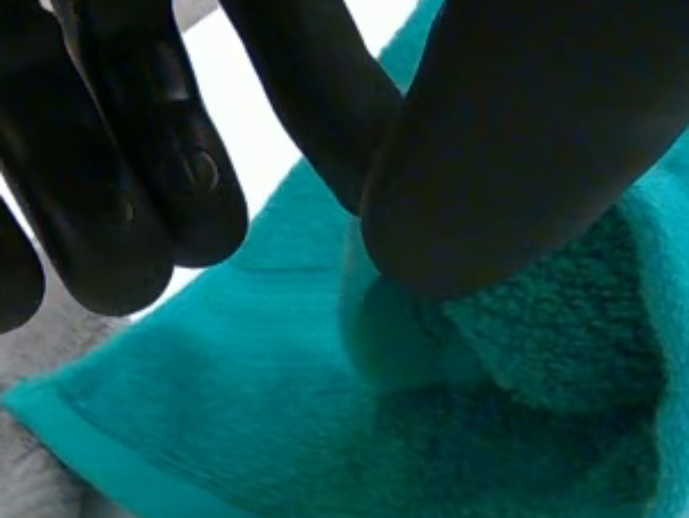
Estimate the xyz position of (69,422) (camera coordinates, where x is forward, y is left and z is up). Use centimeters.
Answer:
(22.4, 7.1, -4.2)

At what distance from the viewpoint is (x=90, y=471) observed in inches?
8.37

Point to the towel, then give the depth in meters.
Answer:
(447, 454), 0.194 meters

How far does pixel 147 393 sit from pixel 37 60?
135 millimetres

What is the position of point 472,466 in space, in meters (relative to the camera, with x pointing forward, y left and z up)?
(0.189, -0.026, -0.043)

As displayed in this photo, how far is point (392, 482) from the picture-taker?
195 mm

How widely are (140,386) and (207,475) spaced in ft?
0.129

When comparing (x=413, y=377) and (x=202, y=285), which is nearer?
(x=413, y=377)

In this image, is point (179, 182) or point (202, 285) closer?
point (179, 182)

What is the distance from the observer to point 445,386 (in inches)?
8.17

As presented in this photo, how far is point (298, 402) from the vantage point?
0.229 meters

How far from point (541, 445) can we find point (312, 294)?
99 mm

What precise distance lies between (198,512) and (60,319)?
127 mm

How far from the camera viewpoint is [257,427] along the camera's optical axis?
0.226m

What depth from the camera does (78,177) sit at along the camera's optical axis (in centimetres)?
11.7

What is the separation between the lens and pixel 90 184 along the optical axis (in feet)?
0.386

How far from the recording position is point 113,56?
0.132 meters

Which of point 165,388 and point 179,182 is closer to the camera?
point 179,182
